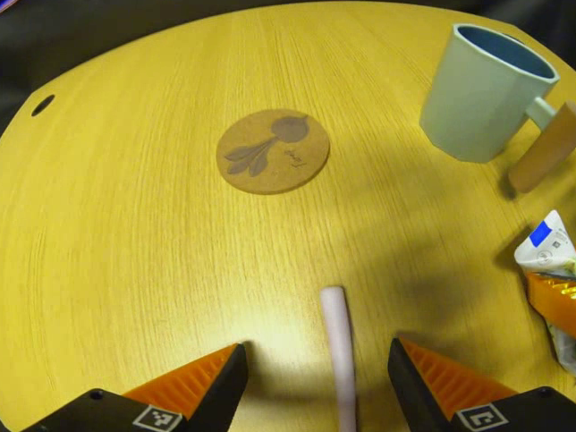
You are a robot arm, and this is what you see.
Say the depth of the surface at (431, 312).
Roughly 14.1 cm
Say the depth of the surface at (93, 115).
Roughly 26.6 cm
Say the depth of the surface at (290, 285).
Roughly 15.9 cm
